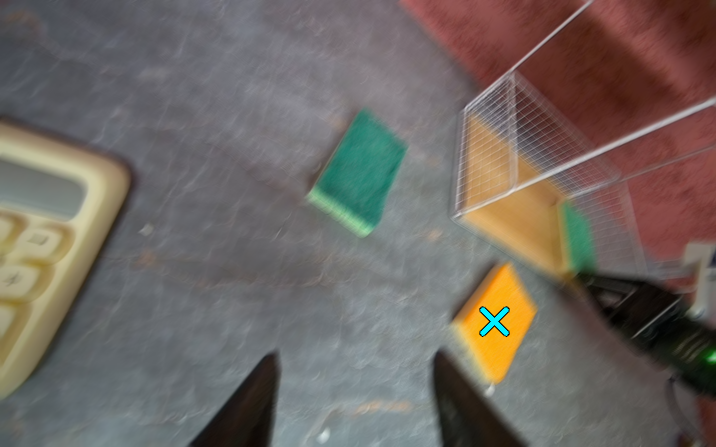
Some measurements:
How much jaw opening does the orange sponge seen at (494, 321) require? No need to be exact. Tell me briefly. Something like 78 millimetres.
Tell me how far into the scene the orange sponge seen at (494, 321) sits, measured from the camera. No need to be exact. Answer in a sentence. The orange sponge seen at (494, 321) sits about 280 millimetres away.
